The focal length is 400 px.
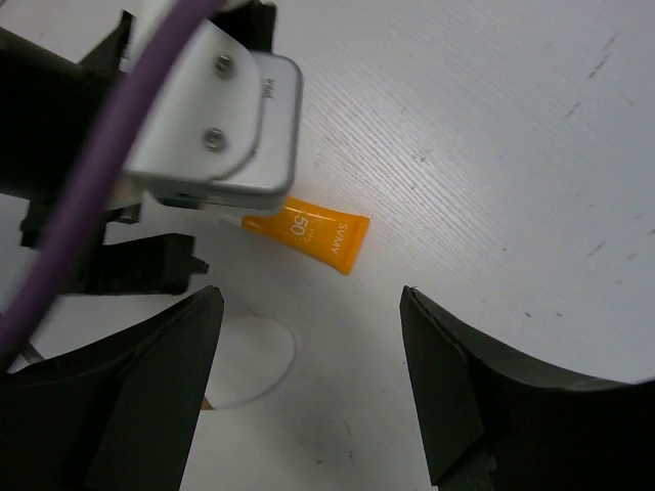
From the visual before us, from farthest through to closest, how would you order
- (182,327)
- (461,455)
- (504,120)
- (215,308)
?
(504,120)
(215,308)
(182,327)
(461,455)

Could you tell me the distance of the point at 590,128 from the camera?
0.292 m

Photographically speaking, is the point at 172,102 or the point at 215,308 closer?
the point at 172,102

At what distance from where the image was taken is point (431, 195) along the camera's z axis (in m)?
0.304

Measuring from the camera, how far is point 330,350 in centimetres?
31.2

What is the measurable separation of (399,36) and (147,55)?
0.890ft

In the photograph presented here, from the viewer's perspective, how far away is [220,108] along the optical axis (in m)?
0.100

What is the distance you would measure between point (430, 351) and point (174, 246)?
3.72 inches

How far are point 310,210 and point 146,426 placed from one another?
0.224 m

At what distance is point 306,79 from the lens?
0.315m

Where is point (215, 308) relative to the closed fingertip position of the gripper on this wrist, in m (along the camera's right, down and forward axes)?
(-0.033, 0.003, -0.009)

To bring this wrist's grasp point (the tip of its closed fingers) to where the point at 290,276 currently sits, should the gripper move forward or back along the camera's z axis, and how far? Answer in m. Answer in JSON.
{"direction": "forward", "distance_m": 0.166}

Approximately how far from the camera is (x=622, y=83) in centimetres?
29.0

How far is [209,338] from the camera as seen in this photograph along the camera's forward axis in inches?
5.28

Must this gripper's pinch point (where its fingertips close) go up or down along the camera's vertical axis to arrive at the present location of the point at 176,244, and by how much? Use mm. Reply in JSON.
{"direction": "up", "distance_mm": 19}

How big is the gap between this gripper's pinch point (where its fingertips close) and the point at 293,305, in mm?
169

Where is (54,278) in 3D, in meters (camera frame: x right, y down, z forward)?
(-0.054, 0.005, 0.079)

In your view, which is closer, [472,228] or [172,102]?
[172,102]

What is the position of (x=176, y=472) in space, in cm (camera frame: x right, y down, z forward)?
(-4.1, 5.9, 10.7)

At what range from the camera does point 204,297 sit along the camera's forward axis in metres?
0.131

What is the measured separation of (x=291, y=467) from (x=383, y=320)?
139 mm

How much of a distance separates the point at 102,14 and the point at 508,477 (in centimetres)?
42.2

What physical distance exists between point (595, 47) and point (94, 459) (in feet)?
1.233

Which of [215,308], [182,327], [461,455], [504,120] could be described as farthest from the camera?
[504,120]

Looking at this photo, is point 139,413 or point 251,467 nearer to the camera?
point 139,413

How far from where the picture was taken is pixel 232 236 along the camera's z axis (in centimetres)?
32.1

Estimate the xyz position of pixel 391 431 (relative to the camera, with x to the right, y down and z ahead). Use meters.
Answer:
(0.049, 0.138, 0.307)
